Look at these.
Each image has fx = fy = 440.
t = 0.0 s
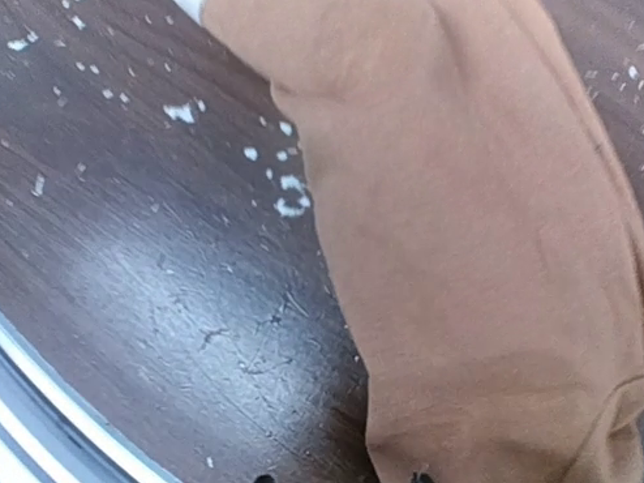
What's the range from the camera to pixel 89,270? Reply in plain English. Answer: From the viewpoint of this photo, pixel 89,270 is 139 mm away.
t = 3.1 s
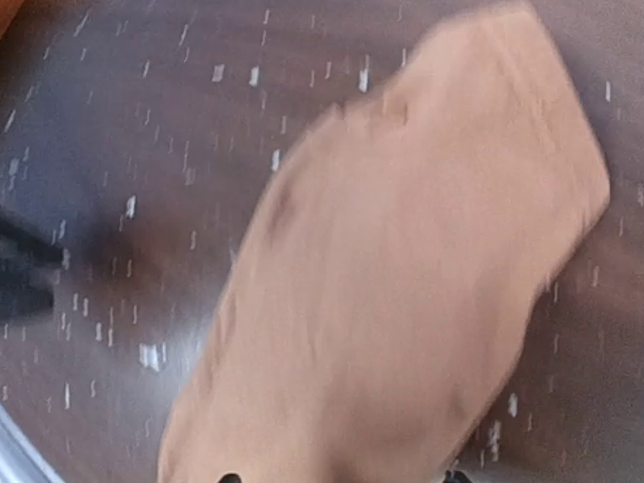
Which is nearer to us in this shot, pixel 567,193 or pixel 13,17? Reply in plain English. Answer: Comparing pixel 567,193 and pixel 13,17, the smaller distance from the camera belongs to pixel 567,193.
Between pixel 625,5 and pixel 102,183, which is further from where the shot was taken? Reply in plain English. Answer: Of the pair pixel 102,183 and pixel 625,5, the one farther out is pixel 102,183.
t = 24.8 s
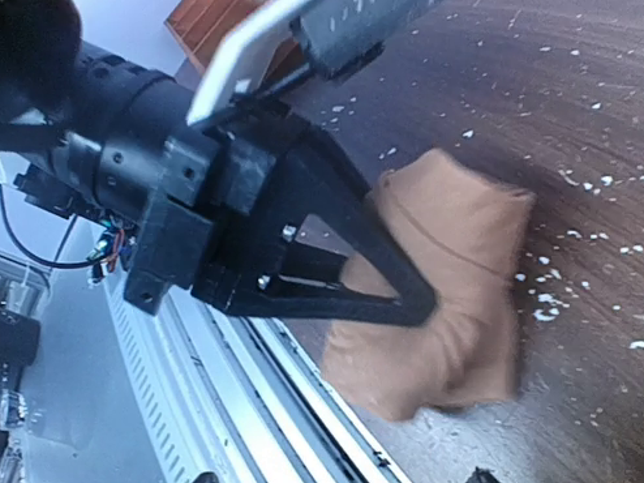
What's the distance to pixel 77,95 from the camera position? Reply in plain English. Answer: The z-distance from the camera to pixel 77,95 is 140 mm.
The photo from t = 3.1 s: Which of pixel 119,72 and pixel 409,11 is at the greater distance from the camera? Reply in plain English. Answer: Of pixel 119,72 and pixel 409,11, the more remote from the camera is pixel 119,72.
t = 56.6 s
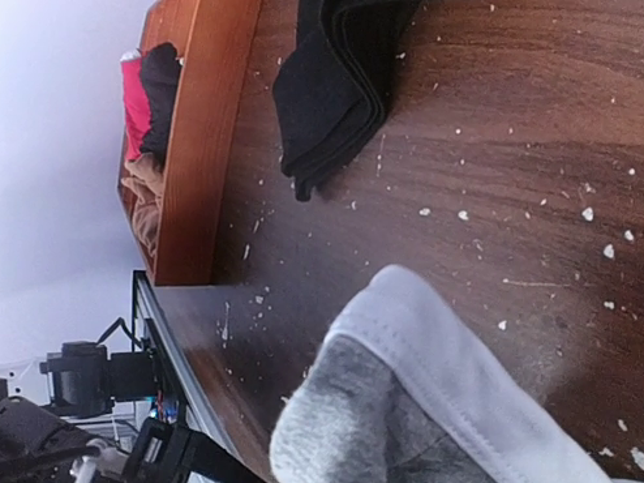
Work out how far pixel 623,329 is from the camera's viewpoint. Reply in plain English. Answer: The photo places pixel 623,329 at a depth of 97 mm.
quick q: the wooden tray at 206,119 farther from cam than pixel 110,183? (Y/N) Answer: N
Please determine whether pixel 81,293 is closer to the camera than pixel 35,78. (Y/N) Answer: N
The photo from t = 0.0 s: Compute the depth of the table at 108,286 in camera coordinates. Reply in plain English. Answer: Along the camera's viewing axis, the table at 108,286 is 138 mm out.
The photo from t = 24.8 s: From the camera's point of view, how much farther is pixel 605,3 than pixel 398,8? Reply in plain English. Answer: Measured from the camera, pixel 605,3 sits behind pixel 398,8 by 78 mm.
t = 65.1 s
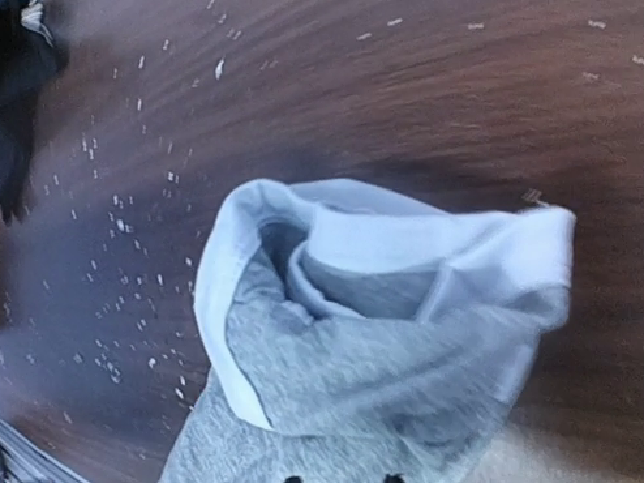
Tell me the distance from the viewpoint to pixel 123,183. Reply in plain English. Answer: Pixel 123,183 has a depth from the camera of 227 mm.
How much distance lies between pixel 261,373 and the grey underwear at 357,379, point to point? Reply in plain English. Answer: The vector from pixel 261,373 to the grey underwear at 357,379 has a length of 29 mm.
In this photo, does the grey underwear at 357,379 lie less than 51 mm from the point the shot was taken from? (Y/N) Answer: N
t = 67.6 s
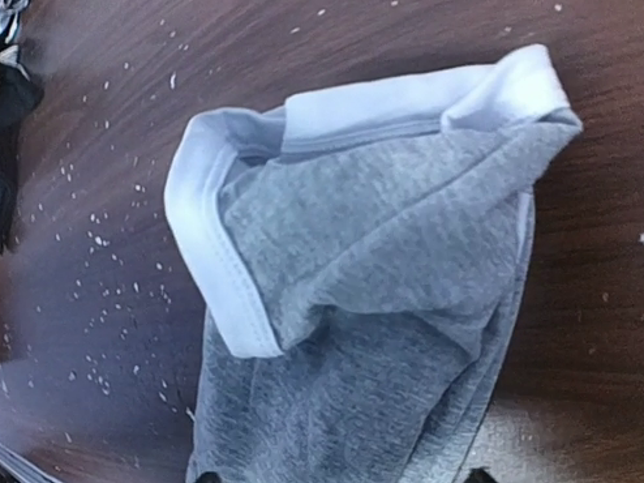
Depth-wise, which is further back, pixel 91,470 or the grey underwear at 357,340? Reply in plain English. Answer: For pixel 91,470 versus the grey underwear at 357,340, the deeper object is pixel 91,470.
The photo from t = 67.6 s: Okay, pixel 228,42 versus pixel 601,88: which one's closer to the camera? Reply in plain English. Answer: Of pixel 601,88 and pixel 228,42, the one nearer the lens is pixel 601,88.
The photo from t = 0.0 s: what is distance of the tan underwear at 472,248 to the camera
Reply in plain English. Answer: Relative to the camera, the tan underwear at 472,248 sits at a depth of 113 mm.
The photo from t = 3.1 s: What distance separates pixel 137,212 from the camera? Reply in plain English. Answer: Pixel 137,212 sits 185 mm from the camera.
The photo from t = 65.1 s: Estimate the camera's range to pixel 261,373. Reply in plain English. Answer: From the lens, pixel 261,373 is about 122 mm away.
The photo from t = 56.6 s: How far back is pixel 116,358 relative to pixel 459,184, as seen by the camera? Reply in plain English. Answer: Taking pixel 459,184 as the reference, pixel 116,358 is farther away by 338 mm.
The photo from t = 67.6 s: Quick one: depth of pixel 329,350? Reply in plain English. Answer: Pixel 329,350 lies at roughly 123 mm from the camera.
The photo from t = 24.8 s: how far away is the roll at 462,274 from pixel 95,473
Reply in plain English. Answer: From pixel 95,473 to the roll at 462,274 it is 413 mm.
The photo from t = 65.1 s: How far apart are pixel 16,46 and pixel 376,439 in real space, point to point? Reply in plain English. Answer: Straight-line distance, pixel 16,46 to pixel 376,439: 347 mm.
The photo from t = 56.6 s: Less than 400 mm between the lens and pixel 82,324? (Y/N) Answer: N
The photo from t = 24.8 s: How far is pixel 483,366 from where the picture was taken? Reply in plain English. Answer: The depth of pixel 483,366 is 160 mm.
